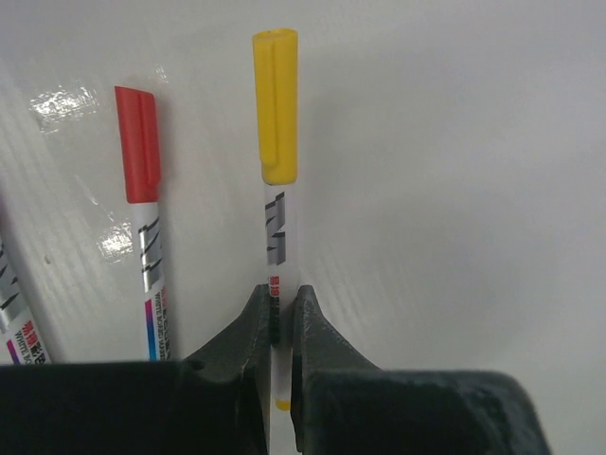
Estimate the distance from the camera to the yellow cap @ x=276, y=104. In cm, please. Roughly is fine. Answer in a sentence.
Measured from the camera, the yellow cap @ x=276, y=104 is 10 cm away.

For this image, is the red cap @ x=138, y=144 less than 7 cm away from the camera?
No.

Quick check: how far is the yellow cap @ x=276, y=104 from the white pen @ x=275, y=237? In cm, please. Roughly is fine. Reply in plain English.
Straight-line distance, the yellow cap @ x=276, y=104 to the white pen @ x=275, y=237: 4 cm.

Estimate the distance that separates the red cap @ x=138, y=144 and the point at x=21, y=305. In cm, please. Roughly is fine. Answer in a sentence.
The distance of the red cap @ x=138, y=144 from the point at x=21, y=305 is about 7 cm.

